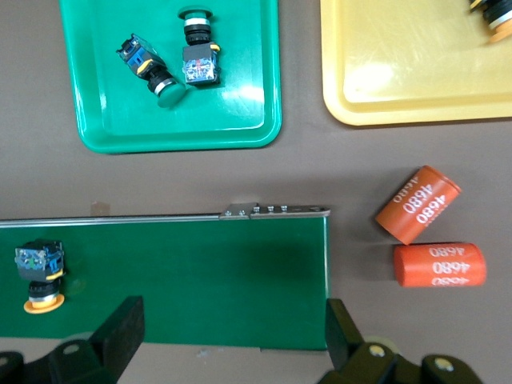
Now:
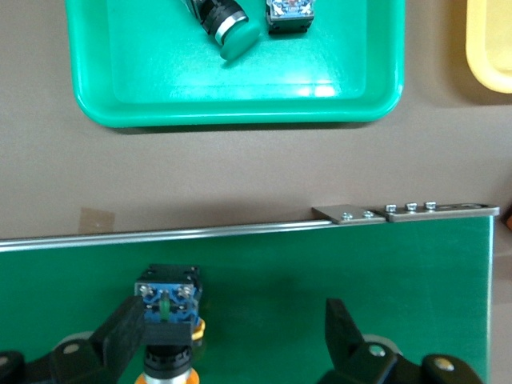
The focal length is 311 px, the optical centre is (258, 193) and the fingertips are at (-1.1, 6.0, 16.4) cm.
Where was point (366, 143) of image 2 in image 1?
[267, 159]
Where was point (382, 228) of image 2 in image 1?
[246, 222]
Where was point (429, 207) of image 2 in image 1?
[282, 209]
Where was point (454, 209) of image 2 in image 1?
[300, 211]
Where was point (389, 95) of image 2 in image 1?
[271, 128]
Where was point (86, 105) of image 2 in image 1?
[85, 141]
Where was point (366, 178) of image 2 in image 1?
[268, 184]
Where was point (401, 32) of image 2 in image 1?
[277, 84]
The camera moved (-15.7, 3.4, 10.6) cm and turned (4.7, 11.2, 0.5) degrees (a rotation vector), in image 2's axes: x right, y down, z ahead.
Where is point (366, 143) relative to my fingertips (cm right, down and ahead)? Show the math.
Same point in image 1: (267, 159)
Lens distortion: small
Without the rotation = (267, 159) rotated by (-4.7, -11.2, -0.5) degrees = (206, 185)
Disparity in x = 206 - 366 = -160 px
Pixels from centre = 206 - 258 = -52 px
Depth = (focal length * move right - pixels from centre * move ahead) / disparity = (311 * (-15.7) - (-52) * 10.6) / (-160) = (-4882.7 - (-551.2)) / (-160) = -4331.5 / (-160) = 27.1 cm
Right of the camera = (x - centre x) * depth / focal length = (366 - 258) * 27.1 / 311 = 9.4 cm
Down from the camera = (y - centre y) * depth / focal length = (143 - 193) * 27.1 / 311 = -4.4 cm
From the fingertips = (right, down, depth) - fingertips = (9.4, -4.4, 27.1) - (-1.1, 6.0, 16.4) = (10.5, -10.4, 10.7) cm
Would the fingertips close on that exact spot? no
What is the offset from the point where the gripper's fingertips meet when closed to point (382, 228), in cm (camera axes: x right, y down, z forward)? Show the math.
Same point in image 1: (246, 222)
Lens distortion: small
Without the rotation = (246, 222) rotated by (-4.7, -11.2, -0.5) degrees = (184, 250)
Disparity in x = 184 - 382 = -198 px
Pixels from centre = 184 - 258 = -74 px
Depth = (focal length * move right - pixels from centre * move ahead) / disparity = (311 * (-15.7) - (-74) * 10.6) / (-198) = (-4882.7 - (-784.4)) / (-198) = -4098.3 / (-198) = 20.7 cm
Right of the camera = (x - centre x) * depth / focal length = (382 - 258) * 20.7 / 311 = 8.3 cm
Down from the camera = (y - centre y) * depth / focal length = (228 - 193) * 20.7 / 311 = 2.3 cm
From the fingertips = (right, down, depth) - fingertips = (8.3, 2.3, 20.7) - (-1.1, 6.0, 16.4) = (9.4, -3.7, 4.3) cm
Would the fingertips close on that exact spot? no
